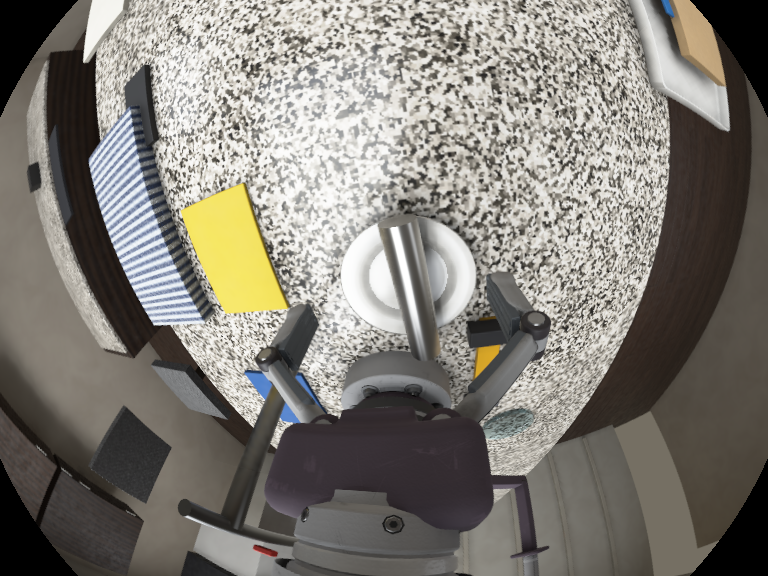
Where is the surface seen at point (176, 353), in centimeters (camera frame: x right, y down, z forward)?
(-211.1, 66.6, 190.8)

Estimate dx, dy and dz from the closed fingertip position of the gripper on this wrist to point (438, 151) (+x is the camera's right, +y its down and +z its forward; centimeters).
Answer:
(4.5, -13.6, 8.3)

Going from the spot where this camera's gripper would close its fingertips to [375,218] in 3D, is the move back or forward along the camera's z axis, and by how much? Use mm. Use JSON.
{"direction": "forward", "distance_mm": 124}

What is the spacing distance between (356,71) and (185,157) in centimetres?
23.1

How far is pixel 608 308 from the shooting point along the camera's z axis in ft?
0.934

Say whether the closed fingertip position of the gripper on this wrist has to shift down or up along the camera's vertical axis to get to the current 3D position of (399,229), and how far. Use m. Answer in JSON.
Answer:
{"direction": "up", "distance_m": 0.054}

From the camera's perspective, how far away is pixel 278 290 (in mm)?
303

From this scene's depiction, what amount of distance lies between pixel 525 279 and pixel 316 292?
25.9 centimetres

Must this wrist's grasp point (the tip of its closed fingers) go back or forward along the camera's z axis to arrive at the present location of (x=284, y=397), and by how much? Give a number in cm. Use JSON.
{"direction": "back", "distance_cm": 4.5}

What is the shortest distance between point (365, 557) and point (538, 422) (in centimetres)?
62.9

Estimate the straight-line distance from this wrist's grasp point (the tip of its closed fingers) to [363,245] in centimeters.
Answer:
13.8

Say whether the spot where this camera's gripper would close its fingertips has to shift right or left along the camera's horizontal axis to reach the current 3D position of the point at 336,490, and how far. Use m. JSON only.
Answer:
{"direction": "left", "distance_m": 0.017}

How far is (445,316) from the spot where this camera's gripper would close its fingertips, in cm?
18.0

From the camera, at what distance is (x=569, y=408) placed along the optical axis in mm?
432

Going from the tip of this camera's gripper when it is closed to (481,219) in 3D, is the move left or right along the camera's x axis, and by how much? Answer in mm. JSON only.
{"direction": "right", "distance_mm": 95}

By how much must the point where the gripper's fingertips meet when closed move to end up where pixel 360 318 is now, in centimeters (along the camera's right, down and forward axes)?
(-3.7, 3.3, 19.5)

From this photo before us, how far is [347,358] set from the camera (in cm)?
36.8

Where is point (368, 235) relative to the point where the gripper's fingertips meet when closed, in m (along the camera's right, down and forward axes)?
(-0.022, -0.059, 0.119)

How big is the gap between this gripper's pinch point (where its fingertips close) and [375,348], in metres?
0.236

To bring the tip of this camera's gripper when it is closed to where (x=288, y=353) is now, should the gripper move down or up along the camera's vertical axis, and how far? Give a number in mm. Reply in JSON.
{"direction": "down", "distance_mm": 23}
